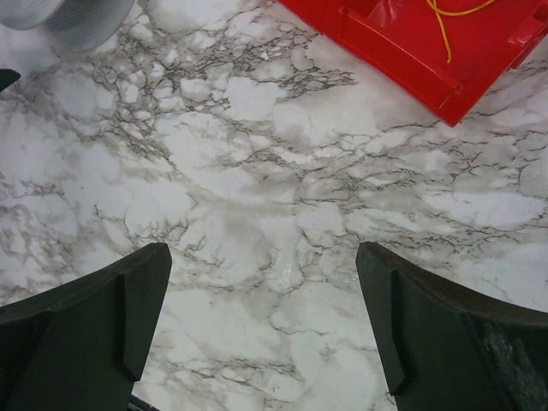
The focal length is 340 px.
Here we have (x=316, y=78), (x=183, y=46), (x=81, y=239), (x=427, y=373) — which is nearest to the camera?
(x=427, y=373)

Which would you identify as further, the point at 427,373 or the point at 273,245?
the point at 273,245

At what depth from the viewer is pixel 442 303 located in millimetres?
79

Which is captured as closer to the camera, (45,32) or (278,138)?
(278,138)

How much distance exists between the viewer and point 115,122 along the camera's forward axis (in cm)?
39.7

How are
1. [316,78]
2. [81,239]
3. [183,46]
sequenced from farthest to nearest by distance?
[81,239] → [183,46] → [316,78]

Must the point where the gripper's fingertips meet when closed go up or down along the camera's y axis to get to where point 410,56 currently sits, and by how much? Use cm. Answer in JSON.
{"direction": "up", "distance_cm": 11.9}

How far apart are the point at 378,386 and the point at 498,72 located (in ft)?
0.815

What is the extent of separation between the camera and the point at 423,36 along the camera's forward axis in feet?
0.818

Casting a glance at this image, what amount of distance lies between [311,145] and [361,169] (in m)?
0.049

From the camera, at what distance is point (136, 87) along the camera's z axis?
38.0cm

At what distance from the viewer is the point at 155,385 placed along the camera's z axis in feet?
1.282

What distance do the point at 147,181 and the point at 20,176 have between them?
0.252 meters

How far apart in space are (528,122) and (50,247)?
0.554 meters

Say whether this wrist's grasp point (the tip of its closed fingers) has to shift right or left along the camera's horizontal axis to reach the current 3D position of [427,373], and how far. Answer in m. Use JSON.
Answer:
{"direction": "right", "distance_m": 0.044}

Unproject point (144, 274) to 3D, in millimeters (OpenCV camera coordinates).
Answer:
(-47, 24, 120)

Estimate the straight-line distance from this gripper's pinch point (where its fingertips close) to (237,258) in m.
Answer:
0.190

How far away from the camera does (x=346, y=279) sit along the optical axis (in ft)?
0.946

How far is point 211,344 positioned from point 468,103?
317 millimetres

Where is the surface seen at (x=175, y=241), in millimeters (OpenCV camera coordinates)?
(-109, 37, 366)

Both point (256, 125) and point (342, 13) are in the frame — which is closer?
point (342, 13)

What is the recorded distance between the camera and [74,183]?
1.425 feet

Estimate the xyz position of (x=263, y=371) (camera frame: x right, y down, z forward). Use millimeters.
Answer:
(-13, 161, 328)

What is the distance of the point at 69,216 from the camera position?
441 millimetres

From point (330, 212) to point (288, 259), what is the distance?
6.0 cm

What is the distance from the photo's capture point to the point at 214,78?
1.100 feet

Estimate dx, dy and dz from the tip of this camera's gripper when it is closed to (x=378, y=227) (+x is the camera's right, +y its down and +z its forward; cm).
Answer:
(9.0, -0.3, 12.6)
